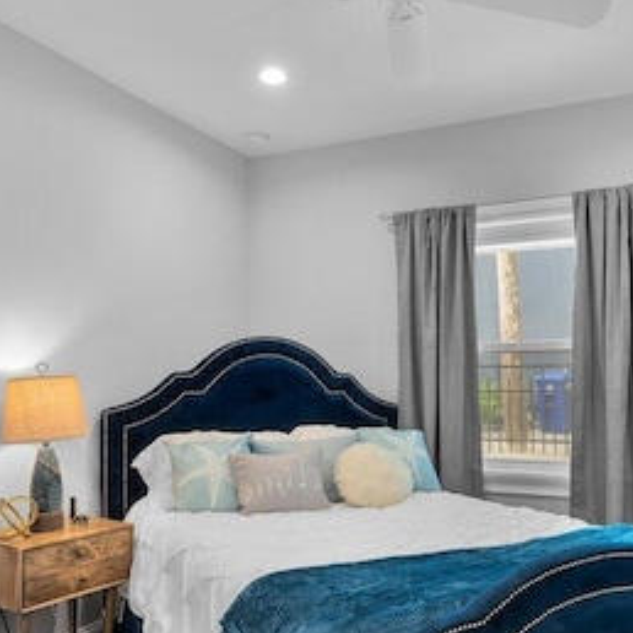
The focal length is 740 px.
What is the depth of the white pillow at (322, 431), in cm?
378.2
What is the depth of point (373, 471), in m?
3.375
